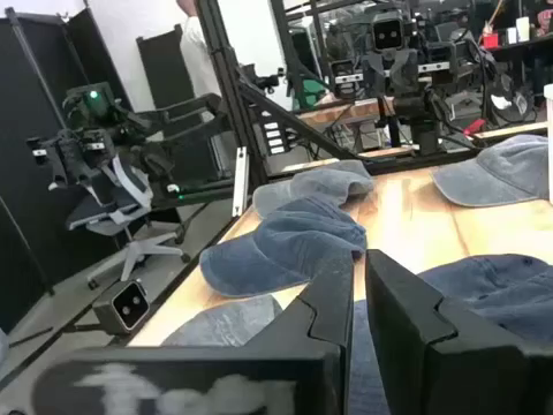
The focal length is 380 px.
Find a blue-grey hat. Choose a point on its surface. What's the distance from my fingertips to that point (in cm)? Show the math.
Where the fingertips would meet: pixel (366, 270), depth ≈ 10.9 cm
Blue-grey hat: pixel (266, 261), depth ≈ 46.4 cm
Forward = object depth - fingertip depth = 46.4 - 10.9 = 35.5 cm
Right of the fingertips ≈ -8.9 cm
Down from the fingertips ≈ 4.9 cm
Straight-line distance = √(forward² + right² + down²) = √(35.5² + (-8.9)² + 4.9²) = 36.9 cm
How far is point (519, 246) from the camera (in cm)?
42.5
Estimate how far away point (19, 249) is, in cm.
231.8
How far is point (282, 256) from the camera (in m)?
0.462
